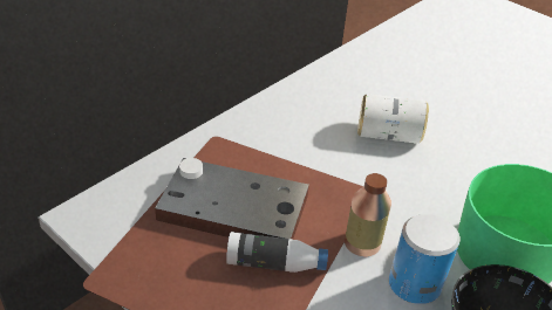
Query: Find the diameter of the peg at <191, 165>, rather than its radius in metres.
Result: 0.04 meters
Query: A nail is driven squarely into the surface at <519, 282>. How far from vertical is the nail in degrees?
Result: 70°
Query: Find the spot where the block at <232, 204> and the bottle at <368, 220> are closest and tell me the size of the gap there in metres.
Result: 0.07 meters
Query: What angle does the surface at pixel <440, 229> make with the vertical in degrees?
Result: 90°
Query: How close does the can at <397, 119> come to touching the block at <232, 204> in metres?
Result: 0.17 meters
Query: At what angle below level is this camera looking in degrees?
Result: 40°
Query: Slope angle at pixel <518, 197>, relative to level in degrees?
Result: 85°
